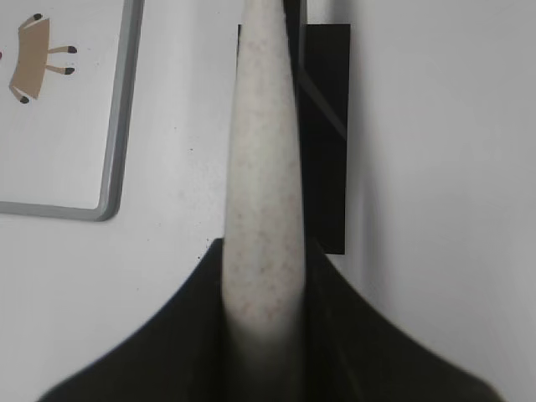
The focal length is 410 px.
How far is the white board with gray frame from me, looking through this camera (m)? 0.300m
